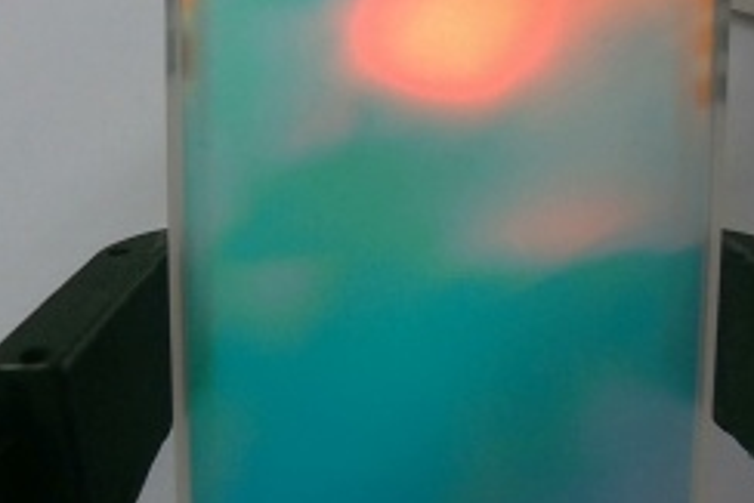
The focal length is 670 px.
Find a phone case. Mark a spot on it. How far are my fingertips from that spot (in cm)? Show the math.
Where the fingertips would meet: at (444, 257), depth ≈ 11.2 cm
Phone case: at (446, 251), depth ≈ 7.6 cm
Forward = object depth − fingertip depth = 7.6 − 11.2 = -3.6 cm
Right of the fingertips ≈ -0.3 cm
Down from the fingertips ≈ -0.3 cm
Straight-line distance = √(forward² + right² + down²) = √((-3.6)² + (-0.3)² + (-0.3)²) = 3.6 cm
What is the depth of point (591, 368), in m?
0.078
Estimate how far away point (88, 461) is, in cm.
6.7
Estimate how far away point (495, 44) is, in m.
0.073
